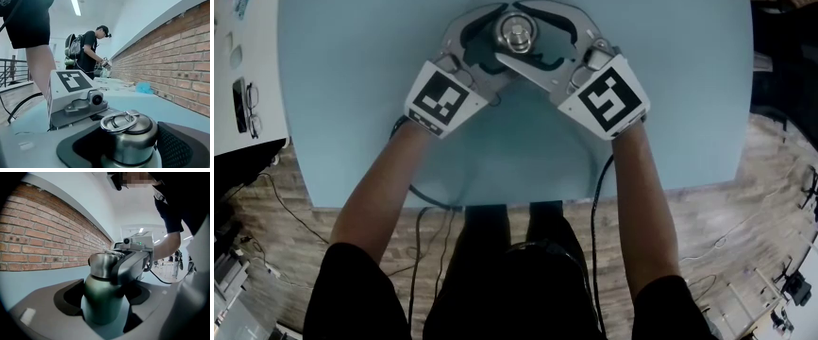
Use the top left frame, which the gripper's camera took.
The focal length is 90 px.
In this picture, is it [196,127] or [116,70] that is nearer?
[196,127]

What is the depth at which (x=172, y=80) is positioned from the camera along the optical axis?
500mm

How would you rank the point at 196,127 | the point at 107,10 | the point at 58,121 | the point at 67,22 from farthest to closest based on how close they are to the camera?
the point at 67,22 > the point at 107,10 > the point at 196,127 > the point at 58,121

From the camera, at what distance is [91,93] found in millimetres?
153

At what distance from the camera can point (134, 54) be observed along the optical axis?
50.30 inches

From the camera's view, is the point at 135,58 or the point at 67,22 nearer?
the point at 135,58

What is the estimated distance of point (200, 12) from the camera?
226 millimetres

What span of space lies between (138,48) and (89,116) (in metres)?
1.247

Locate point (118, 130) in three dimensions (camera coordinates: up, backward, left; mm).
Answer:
(-39, -71, -10)

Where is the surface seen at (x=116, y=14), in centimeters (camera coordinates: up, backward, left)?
(254.3, -279.4, -25.3)

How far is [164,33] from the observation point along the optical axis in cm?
59.1

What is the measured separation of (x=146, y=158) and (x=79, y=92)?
127 mm

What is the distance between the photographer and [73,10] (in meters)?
2.831

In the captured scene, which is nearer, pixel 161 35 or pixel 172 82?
pixel 172 82

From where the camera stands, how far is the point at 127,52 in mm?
1660

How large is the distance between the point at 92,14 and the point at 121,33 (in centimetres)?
229.9

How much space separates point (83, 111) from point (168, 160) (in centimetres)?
12.8

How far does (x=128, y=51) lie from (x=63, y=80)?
5.362 ft

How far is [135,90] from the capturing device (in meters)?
0.810

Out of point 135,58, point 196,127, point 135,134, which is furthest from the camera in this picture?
point 135,58

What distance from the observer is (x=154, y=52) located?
0.740 m

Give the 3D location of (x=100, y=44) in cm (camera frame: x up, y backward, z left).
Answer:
(174.2, -383.0, 24.2)

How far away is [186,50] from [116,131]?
2.035 ft
